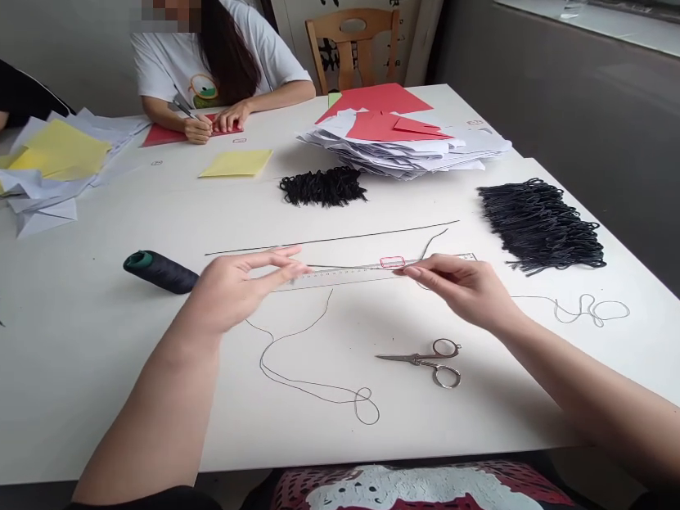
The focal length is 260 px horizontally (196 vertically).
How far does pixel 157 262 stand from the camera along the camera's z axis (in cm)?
35.1

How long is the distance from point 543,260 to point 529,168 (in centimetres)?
30.0

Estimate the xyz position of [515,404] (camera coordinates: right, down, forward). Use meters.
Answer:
(0.192, 0.217, 0.279)

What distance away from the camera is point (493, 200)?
47.6 centimetres

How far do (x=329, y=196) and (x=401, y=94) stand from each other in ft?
2.271

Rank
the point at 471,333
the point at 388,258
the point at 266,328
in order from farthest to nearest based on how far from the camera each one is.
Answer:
the point at 388,258
the point at 266,328
the point at 471,333

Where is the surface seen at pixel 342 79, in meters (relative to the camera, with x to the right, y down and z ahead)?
(0.014, -1.161, 1.290)

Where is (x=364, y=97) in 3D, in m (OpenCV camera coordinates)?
(0.081, -0.691, 0.856)

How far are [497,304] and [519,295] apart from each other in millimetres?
176

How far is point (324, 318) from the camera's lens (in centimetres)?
37.1

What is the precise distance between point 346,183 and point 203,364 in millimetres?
447

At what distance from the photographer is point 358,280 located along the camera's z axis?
1.304ft

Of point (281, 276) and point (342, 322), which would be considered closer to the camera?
point (281, 276)

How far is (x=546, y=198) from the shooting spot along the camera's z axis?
0.451 meters

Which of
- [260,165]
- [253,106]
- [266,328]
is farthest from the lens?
[253,106]

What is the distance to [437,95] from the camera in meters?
0.834

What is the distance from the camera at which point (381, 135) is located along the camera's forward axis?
0.566m

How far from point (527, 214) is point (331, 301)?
0.378m

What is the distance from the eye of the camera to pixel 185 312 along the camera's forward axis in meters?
0.208

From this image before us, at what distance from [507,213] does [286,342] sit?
45.4 cm

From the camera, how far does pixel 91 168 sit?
71.8cm

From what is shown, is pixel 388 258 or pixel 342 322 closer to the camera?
pixel 342 322
